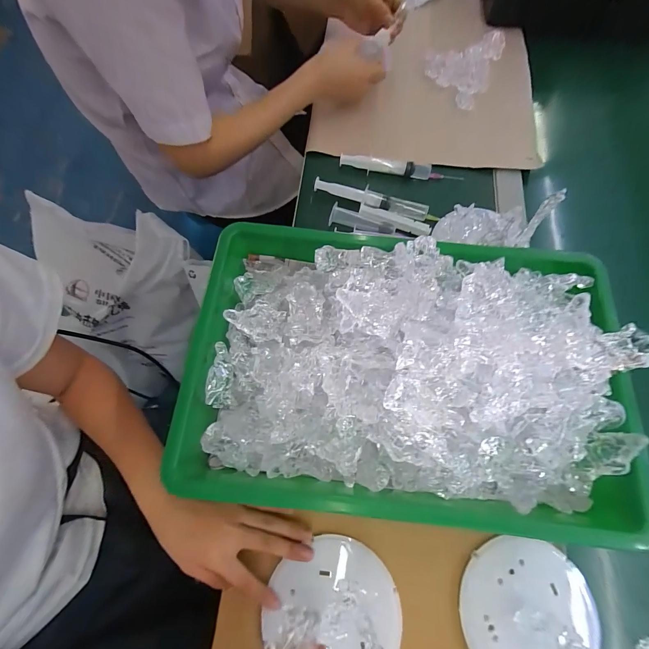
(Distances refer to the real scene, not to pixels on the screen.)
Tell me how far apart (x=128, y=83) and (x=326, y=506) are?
0.524 meters

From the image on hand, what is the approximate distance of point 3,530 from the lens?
252 millimetres

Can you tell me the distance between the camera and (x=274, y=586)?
0.310 m

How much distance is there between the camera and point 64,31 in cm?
35.1

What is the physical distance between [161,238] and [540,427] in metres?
0.716

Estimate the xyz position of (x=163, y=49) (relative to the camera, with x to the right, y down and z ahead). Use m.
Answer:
(-0.190, -0.324, 0.372)

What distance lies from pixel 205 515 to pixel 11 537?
0.152 m

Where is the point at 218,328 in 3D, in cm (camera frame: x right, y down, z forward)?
(-11.4, 0.5, 33.7)

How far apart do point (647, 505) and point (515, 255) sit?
0.248m

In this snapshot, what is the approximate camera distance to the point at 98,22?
0.343 metres

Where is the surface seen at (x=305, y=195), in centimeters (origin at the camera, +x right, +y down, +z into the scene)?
(-3.0, -20.4, 50.0)

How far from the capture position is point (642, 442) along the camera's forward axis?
25.9cm

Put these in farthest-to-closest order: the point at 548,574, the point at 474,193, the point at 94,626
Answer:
the point at 474,193
the point at 94,626
the point at 548,574

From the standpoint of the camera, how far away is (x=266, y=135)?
48.4 centimetres

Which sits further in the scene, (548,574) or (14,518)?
(548,574)

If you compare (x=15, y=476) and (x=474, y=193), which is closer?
(x=15, y=476)

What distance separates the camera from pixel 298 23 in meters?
0.737

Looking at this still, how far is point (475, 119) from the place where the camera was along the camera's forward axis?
2.130 feet

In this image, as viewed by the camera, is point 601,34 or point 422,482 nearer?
point 422,482

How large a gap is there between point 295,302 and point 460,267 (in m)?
0.182

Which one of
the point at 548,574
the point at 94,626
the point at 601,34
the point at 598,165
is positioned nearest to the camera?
the point at 548,574

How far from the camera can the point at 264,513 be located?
321mm

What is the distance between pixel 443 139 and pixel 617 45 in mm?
325
